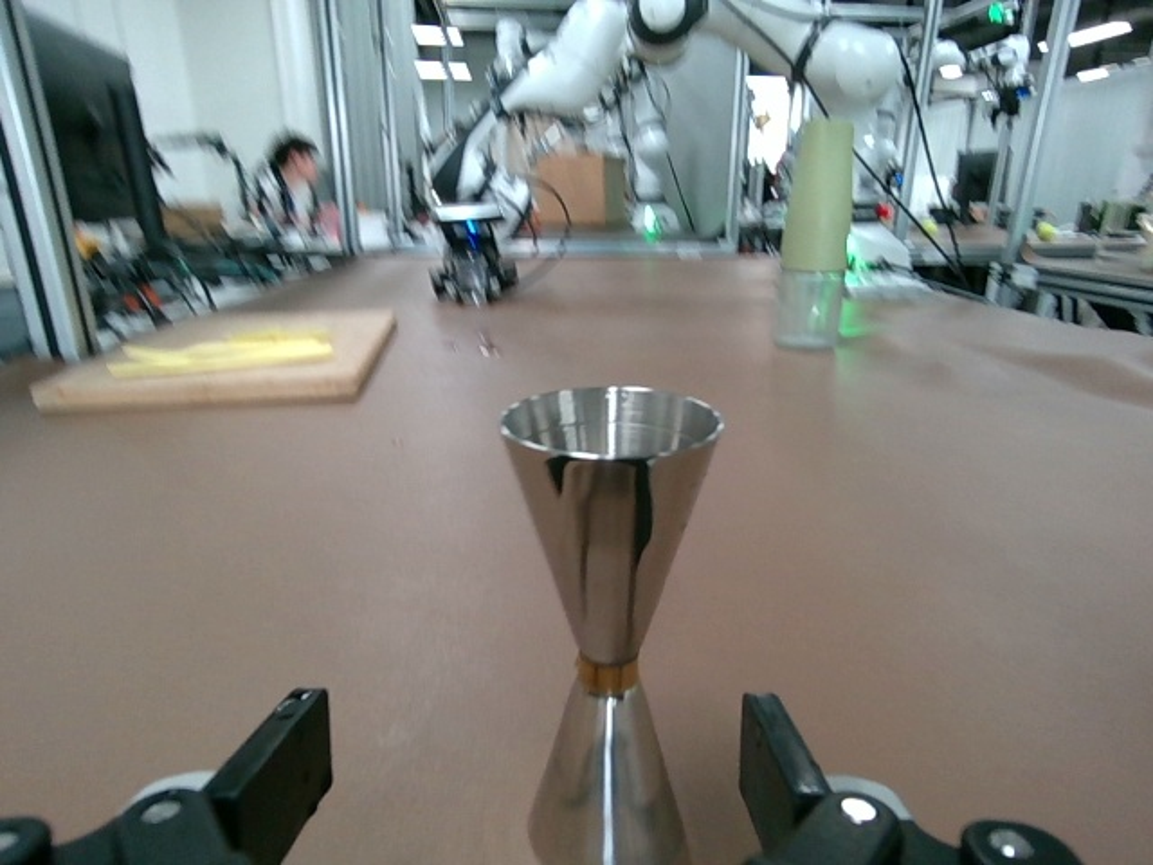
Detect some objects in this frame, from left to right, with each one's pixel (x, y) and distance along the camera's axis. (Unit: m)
1. black computer monitor: [89, 91], 1.169 m
2. yellow cloth: [267, 348], 0.633 m
3. wooden cutting board: [359, 337], 0.712 m
4. silver metal jigger: [609, 478], 0.135 m
5. clear glass cup: [808, 316], 0.754 m

